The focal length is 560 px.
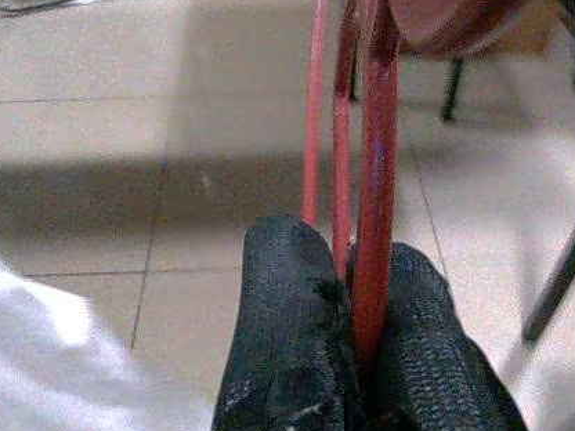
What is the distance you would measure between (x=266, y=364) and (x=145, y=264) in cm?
96.5

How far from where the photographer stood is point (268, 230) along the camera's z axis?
0.09 m

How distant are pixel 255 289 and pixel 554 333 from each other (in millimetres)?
928

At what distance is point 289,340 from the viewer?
0.201 ft

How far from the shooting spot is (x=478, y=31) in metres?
0.05

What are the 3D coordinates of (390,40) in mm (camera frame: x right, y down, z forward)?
(12, -20, 64)

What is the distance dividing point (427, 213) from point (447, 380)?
1.03 metres

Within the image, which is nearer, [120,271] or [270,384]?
[270,384]

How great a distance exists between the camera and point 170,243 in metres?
1.02

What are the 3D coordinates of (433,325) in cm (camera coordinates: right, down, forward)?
(1.7, 1.3, 6.6)

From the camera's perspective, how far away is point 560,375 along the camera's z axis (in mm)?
829

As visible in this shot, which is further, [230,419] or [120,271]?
[120,271]

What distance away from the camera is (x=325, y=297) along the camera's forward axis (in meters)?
0.07

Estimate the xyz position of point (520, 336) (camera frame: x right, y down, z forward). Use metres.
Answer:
(0.371, 0.193, 0.876)

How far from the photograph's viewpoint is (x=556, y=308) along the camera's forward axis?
0.82 meters

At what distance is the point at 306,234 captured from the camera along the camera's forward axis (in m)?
0.08

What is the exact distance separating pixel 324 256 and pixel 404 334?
17 mm

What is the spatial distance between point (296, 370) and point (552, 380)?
0.89m

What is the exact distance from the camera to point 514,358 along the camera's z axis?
851 mm

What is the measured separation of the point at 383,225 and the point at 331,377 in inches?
0.79
